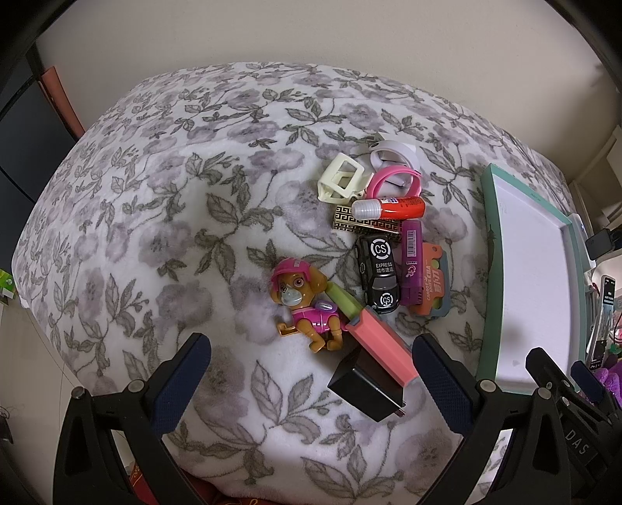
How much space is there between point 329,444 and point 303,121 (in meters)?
0.39

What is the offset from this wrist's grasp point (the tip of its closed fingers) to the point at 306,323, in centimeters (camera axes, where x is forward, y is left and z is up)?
(4.4, 0.2, -0.7)

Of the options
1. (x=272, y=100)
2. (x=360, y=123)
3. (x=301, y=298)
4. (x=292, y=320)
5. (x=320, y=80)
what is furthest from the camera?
(x=320, y=80)

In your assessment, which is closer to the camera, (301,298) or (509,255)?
(301,298)

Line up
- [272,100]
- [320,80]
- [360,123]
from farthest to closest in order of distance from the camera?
1. [320,80]
2. [272,100]
3. [360,123]

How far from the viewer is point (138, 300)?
0.20 meters

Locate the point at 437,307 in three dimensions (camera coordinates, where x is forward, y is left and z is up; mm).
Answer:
(190, -114, -36)

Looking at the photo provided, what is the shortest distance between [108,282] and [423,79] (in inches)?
25.39

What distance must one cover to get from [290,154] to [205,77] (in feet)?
1.28

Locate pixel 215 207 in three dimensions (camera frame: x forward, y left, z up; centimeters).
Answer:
(24.2, 10.4, 6.6)

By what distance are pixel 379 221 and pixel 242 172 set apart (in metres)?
0.17

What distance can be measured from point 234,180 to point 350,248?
15.5 centimetres

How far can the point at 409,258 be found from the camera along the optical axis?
19.5cm

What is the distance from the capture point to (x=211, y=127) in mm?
299

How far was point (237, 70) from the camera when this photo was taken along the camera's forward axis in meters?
0.39

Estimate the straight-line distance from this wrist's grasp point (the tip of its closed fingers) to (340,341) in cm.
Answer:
5.8

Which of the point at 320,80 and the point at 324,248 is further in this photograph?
the point at 320,80

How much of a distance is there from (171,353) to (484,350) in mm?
303

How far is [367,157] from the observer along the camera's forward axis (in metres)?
0.27

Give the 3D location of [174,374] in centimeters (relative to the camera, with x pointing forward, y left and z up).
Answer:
(7.1, 4.9, -3.9)

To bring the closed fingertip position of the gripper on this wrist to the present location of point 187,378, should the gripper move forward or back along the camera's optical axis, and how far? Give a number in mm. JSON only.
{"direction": "back", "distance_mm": 52}

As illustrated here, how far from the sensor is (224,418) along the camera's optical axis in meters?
0.17

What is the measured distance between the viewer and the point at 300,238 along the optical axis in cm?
22.9

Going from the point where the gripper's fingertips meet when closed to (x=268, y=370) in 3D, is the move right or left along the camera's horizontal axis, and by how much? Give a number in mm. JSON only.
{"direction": "left", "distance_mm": 35}

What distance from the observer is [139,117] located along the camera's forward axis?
0.34 m

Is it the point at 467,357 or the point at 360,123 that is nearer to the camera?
the point at 467,357

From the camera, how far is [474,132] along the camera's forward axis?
31.5 centimetres
